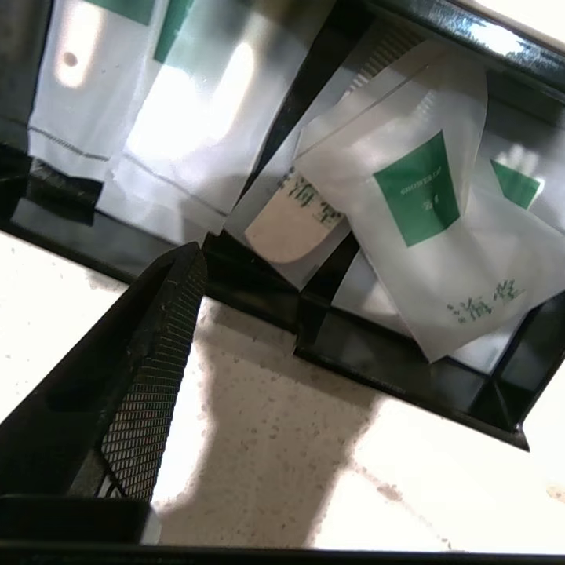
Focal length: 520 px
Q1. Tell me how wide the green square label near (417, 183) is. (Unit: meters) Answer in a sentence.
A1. The width of the green square label near (417, 183) is 0.022 meters.

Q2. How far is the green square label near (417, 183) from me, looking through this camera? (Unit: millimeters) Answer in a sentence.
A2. In this image, the depth of the green square label near (417, 183) is roughly 169 millimeters.

